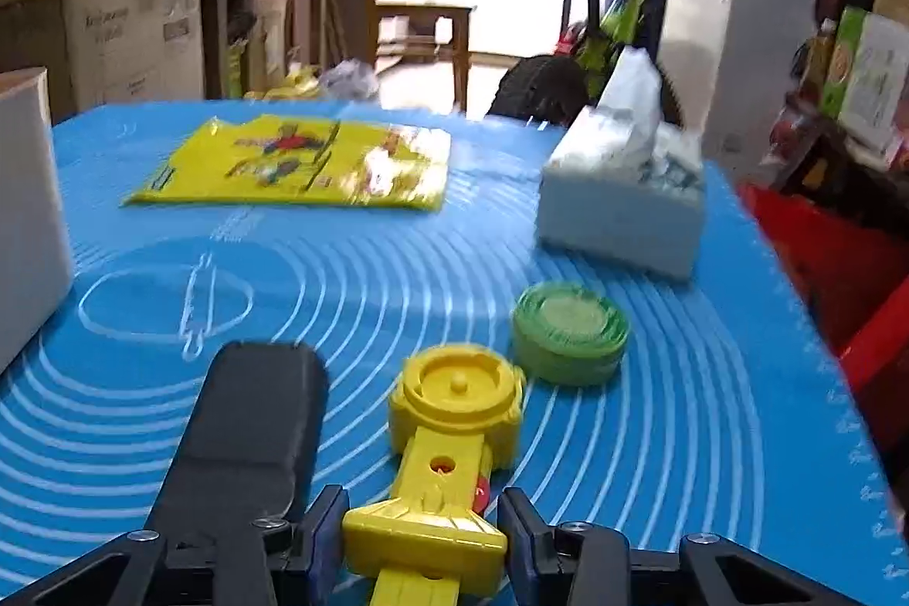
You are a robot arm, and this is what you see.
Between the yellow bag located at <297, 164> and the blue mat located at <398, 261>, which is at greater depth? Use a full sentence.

From the camera's viewpoint, the farther of the yellow bag located at <297, 164> and the blue mat located at <398, 261> is the yellow bag.

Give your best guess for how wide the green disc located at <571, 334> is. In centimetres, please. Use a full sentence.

The real-world width of the green disc located at <571, 334> is close to 4.8 cm.

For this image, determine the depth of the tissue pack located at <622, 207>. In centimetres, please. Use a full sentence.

The depth of the tissue pack located at <622, 207> is 28.6 cm.

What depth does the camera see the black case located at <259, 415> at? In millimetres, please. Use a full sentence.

The black case located at <259, 415> is at a depth of 191 mm.

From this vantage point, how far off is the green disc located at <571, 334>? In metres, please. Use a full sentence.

The green disc located at <571, 334> sits 0.225 m from the camera.

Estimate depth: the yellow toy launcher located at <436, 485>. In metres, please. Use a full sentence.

The yellow toy launcher located at <436, 485> has a depth from the camera of 0.142 m.

